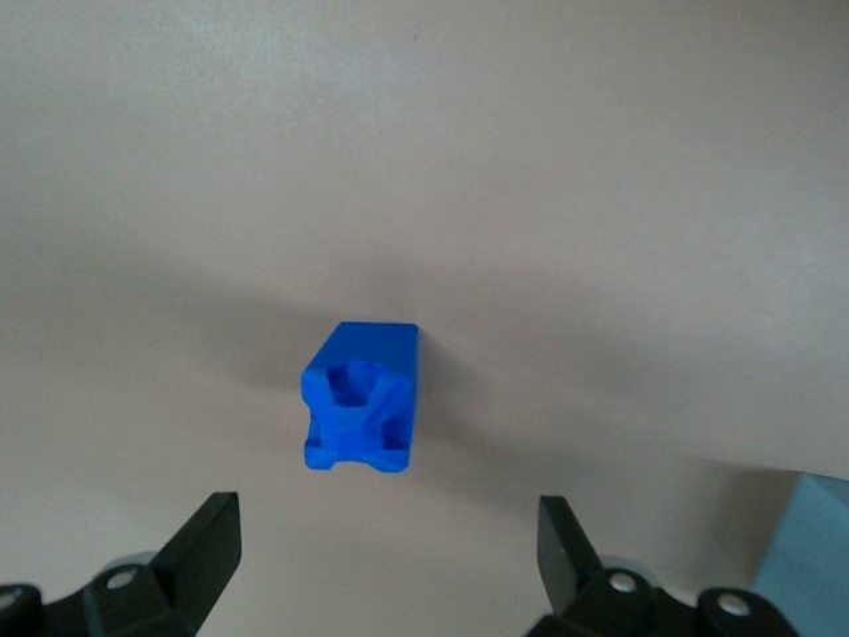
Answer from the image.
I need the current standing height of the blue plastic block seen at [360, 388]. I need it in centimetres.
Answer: 8.8
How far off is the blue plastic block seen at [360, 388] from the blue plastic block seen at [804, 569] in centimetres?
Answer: 28.0
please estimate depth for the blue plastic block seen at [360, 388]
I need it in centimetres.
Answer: 21.6
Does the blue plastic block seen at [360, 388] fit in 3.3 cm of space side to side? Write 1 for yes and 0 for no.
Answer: 0
